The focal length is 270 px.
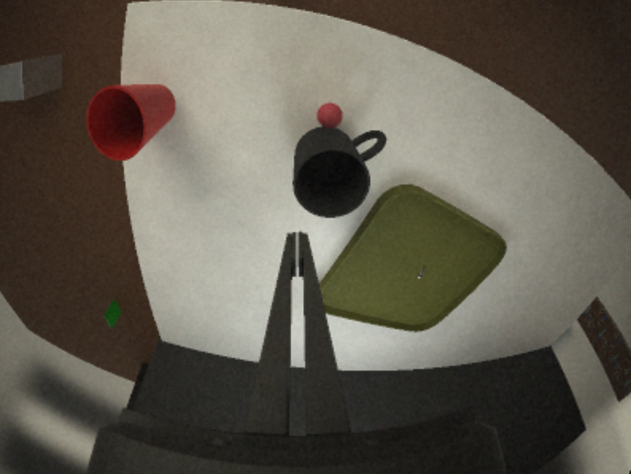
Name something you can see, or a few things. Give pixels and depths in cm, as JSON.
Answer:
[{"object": "mug", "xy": [332, 170], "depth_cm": 34.8}, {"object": "tray", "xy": [402, 255], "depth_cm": 44.9}, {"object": "cup", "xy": [124, 118], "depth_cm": 24.7}, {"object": "ball", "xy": [329, 115], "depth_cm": 27.7}]

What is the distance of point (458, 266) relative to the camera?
47.9cm

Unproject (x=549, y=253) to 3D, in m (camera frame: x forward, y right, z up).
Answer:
(0.497, 0.591, -0.060)

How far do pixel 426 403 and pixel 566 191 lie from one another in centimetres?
68.9

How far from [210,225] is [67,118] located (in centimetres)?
146.0

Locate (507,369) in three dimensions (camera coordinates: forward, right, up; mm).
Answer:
(816, 797, -560)

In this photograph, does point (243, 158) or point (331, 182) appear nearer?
point (243, 158)

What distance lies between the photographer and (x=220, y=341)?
2.018 feet

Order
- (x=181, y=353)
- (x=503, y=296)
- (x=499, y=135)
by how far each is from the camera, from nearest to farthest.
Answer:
(x=499, y=135)
(x=503, y=296)
(x=181, y=353)

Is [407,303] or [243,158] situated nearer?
[243,158]

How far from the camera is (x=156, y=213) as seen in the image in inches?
14.95

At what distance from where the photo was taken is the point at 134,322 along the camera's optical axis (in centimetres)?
206.2

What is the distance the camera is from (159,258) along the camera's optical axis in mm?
439

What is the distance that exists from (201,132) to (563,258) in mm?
891

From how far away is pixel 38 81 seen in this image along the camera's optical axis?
61.8cm

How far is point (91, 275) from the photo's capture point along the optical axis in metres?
1.683

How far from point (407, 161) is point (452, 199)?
0.110 metres

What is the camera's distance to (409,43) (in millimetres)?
250
